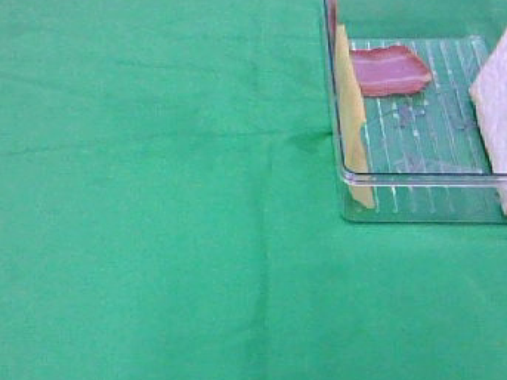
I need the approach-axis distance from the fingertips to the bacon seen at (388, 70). 0.408 m along the approach axis.
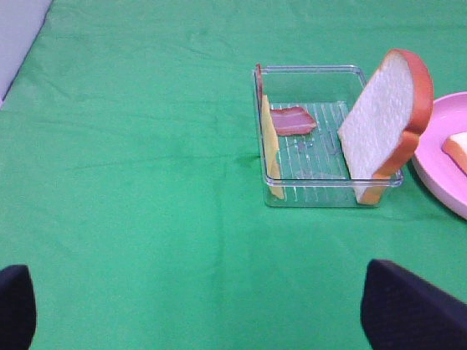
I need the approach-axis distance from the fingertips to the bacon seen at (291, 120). 0.408 m along the approach axis.
